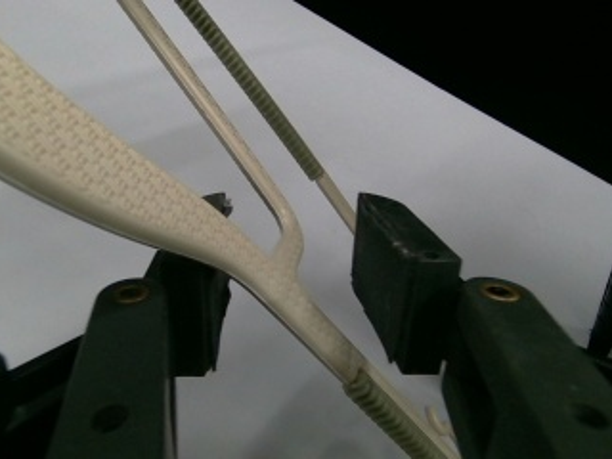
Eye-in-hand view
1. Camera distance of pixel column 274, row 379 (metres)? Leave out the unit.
0.168
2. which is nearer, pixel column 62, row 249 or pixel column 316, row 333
pixel column 316, row 333
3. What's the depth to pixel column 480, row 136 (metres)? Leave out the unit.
0.395
